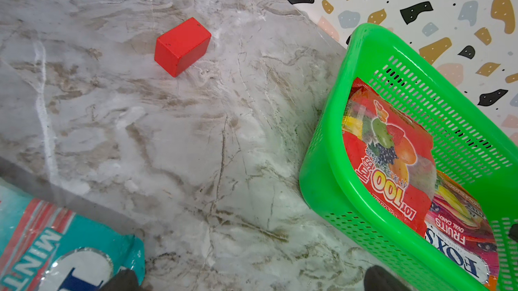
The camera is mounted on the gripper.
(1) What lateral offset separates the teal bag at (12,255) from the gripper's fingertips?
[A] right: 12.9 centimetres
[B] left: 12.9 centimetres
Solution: B
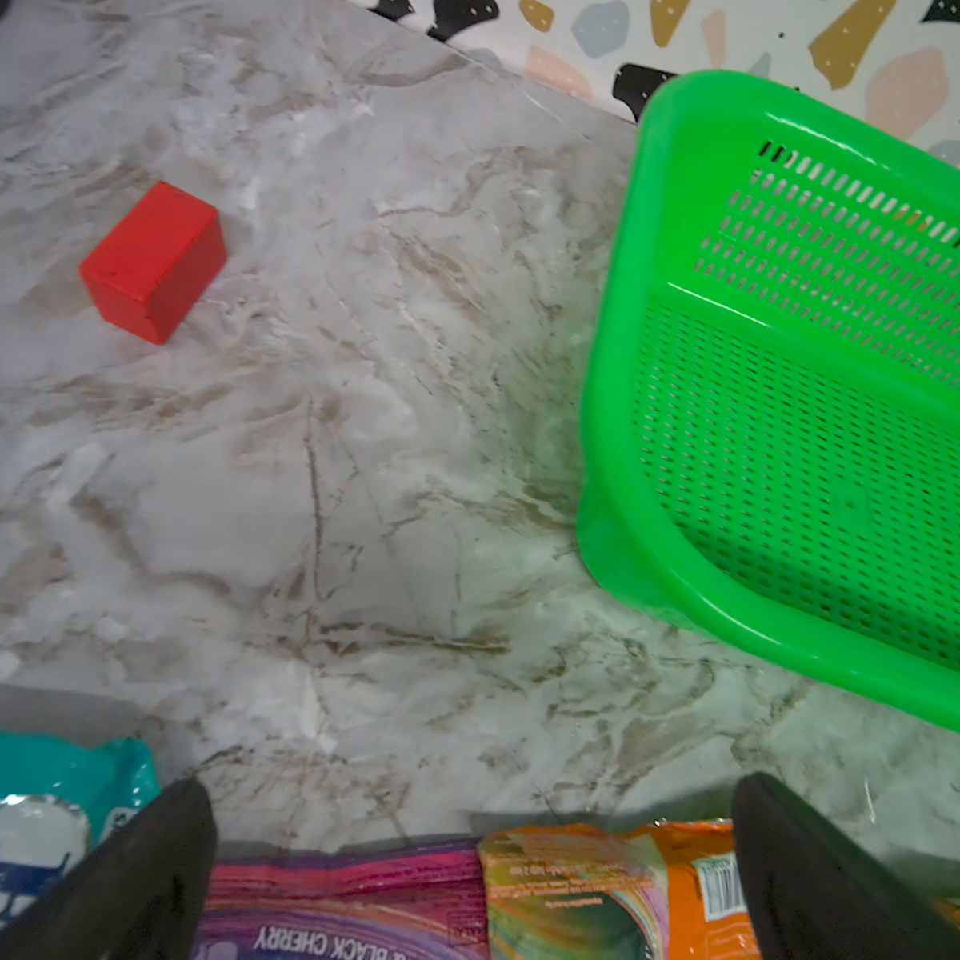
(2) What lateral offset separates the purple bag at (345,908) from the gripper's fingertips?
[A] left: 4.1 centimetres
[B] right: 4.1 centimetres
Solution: A
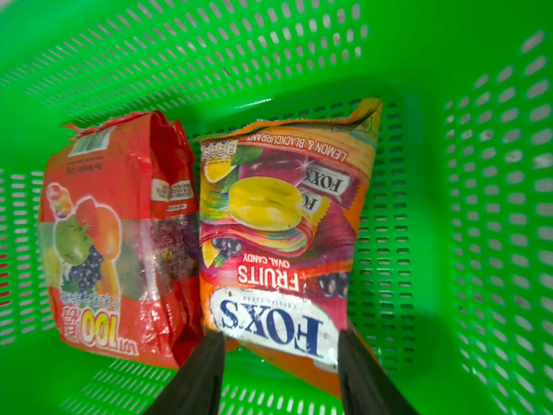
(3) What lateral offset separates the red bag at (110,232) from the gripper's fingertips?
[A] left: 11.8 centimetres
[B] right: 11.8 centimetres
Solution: A
